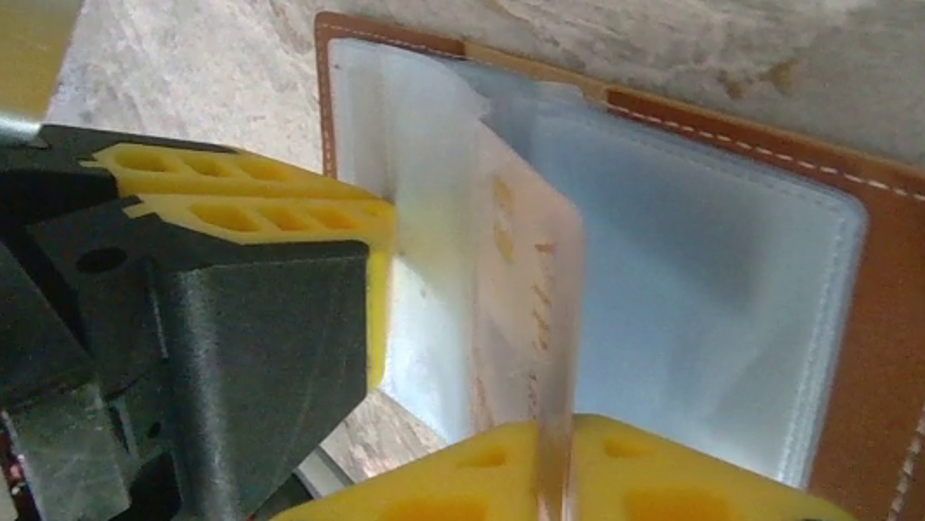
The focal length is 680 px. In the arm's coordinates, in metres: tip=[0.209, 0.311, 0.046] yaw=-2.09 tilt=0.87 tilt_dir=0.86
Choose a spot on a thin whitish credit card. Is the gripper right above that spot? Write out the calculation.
Thin whitish credit card: at (528, 226)
Where the gripper would land: (660, 389)
Error right in the image ≈ -0.012 m
Error up in the image ≈ 0.028 m
Image right, in the arm's axes = (cos(yaw), sin(yaw)) = (cos(-2.09), sin(-2.09)) = (-0.496, -0.868)
Image up, in the arm's axes = (-sin(yaw), cos(yaw)) = (0.868, -0.496)
Move = error right × image right + error up × image up = -0.012 × (-0.496, -0.868) + 0.028 × (0.868, -0.496) = (0.030, -0.003) m
New position = tip + move = (0.209, 0.311) + (0.030, -0.003) = (0.239, 0.308) m
Distance to move = √(0.030² + (-0.003)²) = 0.030 m
Lined up (within 0.02 m)? 0.030 ≥ 0.02, so no
